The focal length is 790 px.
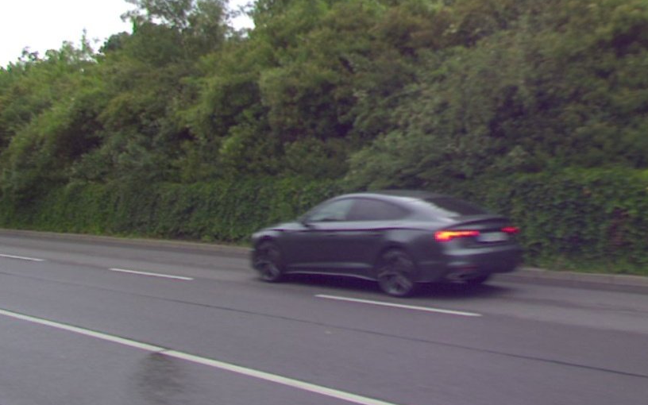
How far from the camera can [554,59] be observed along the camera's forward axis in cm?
1297

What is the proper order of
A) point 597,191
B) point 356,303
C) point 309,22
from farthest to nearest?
point 309,22 > point 597,191 > point 356,303

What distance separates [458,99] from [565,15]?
2307 mm

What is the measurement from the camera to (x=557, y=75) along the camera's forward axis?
13.4m

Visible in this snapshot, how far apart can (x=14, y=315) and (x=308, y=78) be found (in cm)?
928

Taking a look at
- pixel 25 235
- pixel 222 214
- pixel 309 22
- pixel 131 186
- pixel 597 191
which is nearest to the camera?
pixel 597 191

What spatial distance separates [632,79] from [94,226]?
17228mm

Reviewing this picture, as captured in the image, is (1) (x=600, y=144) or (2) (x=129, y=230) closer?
(1) (x=600, y=144)

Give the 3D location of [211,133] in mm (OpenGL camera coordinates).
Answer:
(-2805, 1742, -20934)

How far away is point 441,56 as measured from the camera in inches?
627

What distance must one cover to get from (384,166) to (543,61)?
164 inches

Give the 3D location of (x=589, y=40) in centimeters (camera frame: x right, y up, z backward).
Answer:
(445, 264, -1276)

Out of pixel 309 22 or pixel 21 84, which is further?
pixel 21 84

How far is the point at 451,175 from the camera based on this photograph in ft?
49.0

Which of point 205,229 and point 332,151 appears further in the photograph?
point 205,229

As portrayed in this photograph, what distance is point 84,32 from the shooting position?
128 feet

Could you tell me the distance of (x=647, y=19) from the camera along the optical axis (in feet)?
40.5

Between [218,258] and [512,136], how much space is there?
748 centimetres

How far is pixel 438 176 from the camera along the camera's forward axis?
14.4 m

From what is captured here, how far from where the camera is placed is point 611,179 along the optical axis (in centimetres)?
1177

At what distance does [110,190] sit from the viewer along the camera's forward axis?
24.6 meters

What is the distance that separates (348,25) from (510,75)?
577cm

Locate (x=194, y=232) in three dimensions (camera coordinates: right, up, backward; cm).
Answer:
(-313, -71, -2046)
